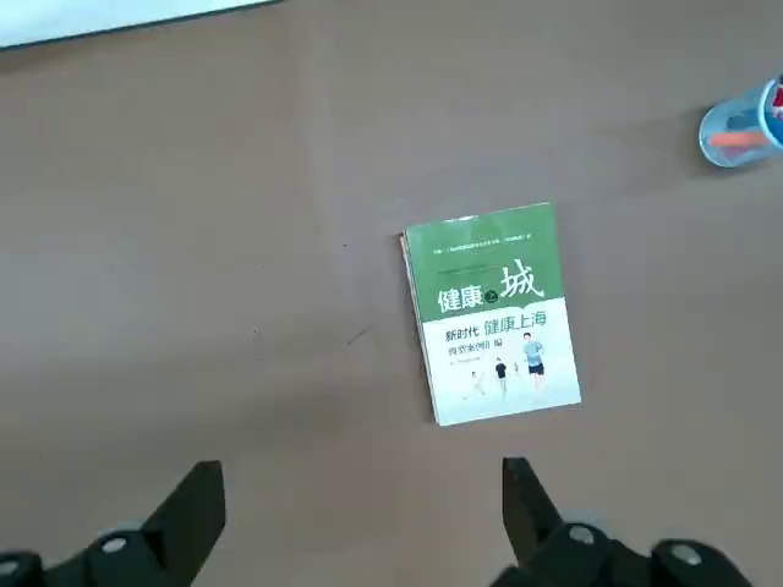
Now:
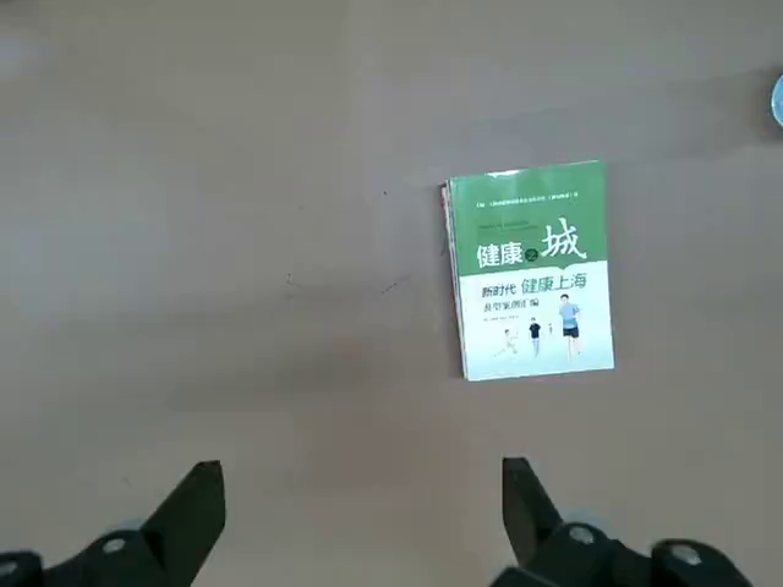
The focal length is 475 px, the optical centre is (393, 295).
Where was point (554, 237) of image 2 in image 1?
[512, 278]
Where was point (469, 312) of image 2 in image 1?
[435, 357]
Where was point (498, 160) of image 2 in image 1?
[452, 207]
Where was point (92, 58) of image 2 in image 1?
[46, 129]
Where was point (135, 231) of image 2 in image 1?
[94, 297]
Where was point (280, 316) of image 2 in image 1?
[247, 373]
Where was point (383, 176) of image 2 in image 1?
[342, 229]
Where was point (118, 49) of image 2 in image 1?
[72, 120]
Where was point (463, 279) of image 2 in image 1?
[426, 324]
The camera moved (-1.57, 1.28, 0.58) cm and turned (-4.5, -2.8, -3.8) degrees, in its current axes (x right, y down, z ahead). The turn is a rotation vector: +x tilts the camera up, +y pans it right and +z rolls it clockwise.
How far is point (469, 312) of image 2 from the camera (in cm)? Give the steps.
Match in image 1: (435, 357)
Lens distortion: small
Corrected for the turn = (435, 357) rotated by (4.5, 2.8, 3.8) degrees = (455, 323)
Shift in x = 455 - 469 = -14 px
Pixels from centre = 455 - 393 = 62 px
Depth = (focal length × move right - pixels from centre × move ahead) / shift = (475 × (-1.57) - 62 × 0.58) / (-14) = (-745.75 - 35.96) / (-14) = -781.71 / (-14) = 55.8 cm
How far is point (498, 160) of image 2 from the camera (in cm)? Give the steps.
Match in image 1: (452, 207)
Lens distortion: small
Corrected for the turn = (452, 207) rotated by (4.5, 2.8, 3.8) degrees = (484, 172)
Shift in x = 484 - 498 = -14 px
Pixels from centre = 484 - 393 = 91 px
Depth = (focal length × move right - pixels from centre × move ahead) / shift = (475 × (-1.57) - 91 × 0.58) / (-14) = (-745.75 - 52.78) / (-14) = -798.53 / (-14) = 57.0 cm
